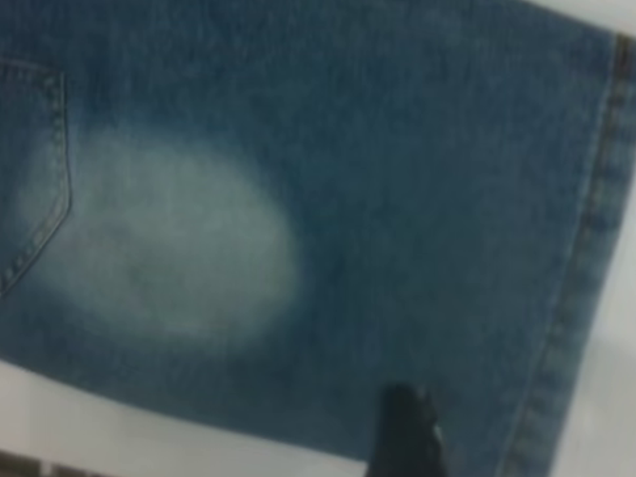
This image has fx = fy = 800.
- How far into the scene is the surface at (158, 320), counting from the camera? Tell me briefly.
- 0.379 metres from the camera.
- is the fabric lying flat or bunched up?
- lying flat
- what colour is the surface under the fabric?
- The surface under the fabric is white.
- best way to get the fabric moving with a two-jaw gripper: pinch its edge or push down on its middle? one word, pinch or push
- Pinch
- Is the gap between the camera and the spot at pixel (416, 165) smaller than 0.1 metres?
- No.
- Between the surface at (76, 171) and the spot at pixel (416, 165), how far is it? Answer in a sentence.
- I get 0.171 metres.
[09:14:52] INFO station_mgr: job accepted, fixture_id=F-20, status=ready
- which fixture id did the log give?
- F-20
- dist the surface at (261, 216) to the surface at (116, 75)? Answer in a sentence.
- My estimate is 0.106 metres.
